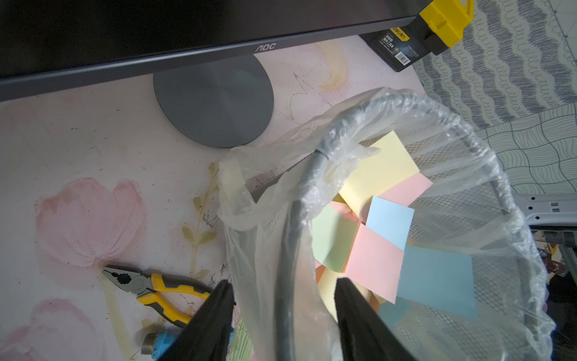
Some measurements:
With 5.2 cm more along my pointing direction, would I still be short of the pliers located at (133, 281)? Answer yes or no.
Yes
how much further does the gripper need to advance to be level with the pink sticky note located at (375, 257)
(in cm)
7.8 cm
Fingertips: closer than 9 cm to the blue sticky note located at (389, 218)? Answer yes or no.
No
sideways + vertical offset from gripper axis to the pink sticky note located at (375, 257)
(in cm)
8.8 cm to the right, 6.5 cm down
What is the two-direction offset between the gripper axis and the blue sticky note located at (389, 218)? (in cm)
10.6 cm to the right, 4.0 cm down
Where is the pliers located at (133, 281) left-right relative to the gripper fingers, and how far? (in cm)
19.1 cm to the left
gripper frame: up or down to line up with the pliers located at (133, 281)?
Down
